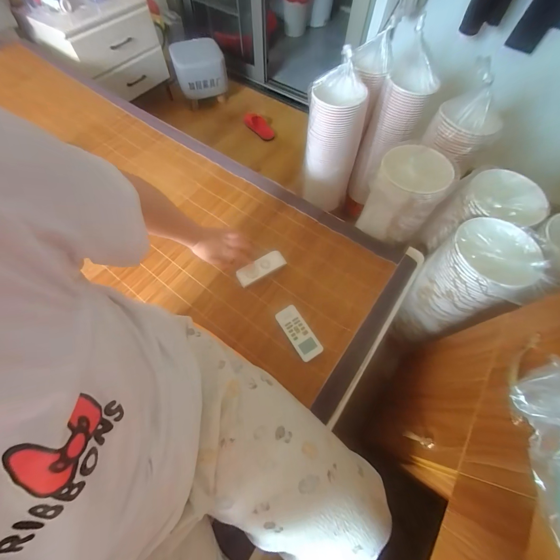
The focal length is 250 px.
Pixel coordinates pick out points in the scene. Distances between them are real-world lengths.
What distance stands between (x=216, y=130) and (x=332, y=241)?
4.453ft

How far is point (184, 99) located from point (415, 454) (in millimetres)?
2150

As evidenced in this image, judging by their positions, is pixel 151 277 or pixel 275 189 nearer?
pixel 151 277

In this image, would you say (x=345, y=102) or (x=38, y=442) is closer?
(x=38, y=442)

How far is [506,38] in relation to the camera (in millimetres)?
881

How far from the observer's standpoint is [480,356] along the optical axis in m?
0.455

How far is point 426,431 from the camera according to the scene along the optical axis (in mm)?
480

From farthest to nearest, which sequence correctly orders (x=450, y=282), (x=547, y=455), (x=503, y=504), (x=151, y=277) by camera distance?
(x=151, y=277) → (x=450, y=282) → (x=503, y=504) → (x=547, y=455)

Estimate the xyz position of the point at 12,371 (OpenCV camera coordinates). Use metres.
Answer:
(-0.149, 0.051, 0.141)

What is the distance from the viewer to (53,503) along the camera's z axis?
166 millimetres

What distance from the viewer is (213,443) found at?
35.7 cm

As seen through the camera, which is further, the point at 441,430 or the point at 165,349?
the point at 441,430

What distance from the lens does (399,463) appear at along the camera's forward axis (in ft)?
2.080

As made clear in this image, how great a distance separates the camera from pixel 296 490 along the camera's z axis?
0.351 meters

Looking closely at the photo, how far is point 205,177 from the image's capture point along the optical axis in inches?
32.32

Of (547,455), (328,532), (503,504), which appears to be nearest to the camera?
(547,455)

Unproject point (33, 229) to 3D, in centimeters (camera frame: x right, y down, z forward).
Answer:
(-14.7, -3.0, 15.1)

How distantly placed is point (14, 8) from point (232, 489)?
1.999 meters

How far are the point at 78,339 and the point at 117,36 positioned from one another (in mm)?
1744

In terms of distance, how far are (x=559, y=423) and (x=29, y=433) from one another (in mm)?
370

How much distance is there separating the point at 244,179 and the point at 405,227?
499 mm

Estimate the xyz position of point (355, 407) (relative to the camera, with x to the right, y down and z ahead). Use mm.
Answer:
(273, 462, 920)

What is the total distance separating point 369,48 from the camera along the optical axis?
2.498 ft
